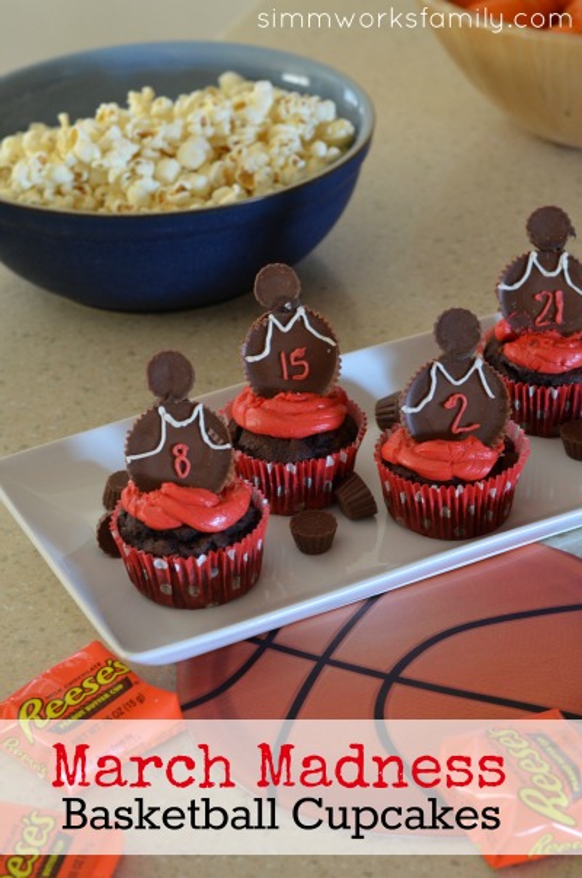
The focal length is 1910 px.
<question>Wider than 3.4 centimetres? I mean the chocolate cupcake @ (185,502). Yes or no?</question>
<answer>Yes.</answer>
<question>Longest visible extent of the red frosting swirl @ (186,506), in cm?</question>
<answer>5.4</answer>
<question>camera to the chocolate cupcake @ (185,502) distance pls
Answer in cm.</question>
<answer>80.7</answer>
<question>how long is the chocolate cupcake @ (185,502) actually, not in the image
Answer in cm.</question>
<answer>10.8</answer>
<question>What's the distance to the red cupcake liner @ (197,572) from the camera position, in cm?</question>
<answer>80.7</answer>
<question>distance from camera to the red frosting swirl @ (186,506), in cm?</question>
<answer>80.7</answer>
